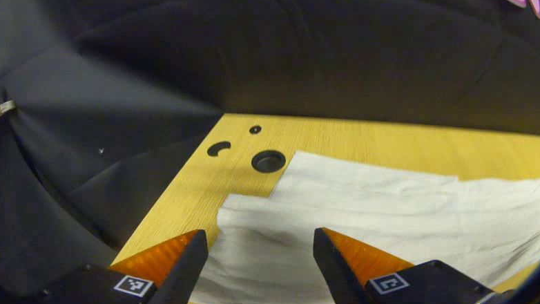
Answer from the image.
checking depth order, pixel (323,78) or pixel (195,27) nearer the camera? Pixel (195,27)
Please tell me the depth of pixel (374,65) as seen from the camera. 11.1 in
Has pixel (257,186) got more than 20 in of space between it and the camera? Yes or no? No
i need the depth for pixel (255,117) 17.9 in
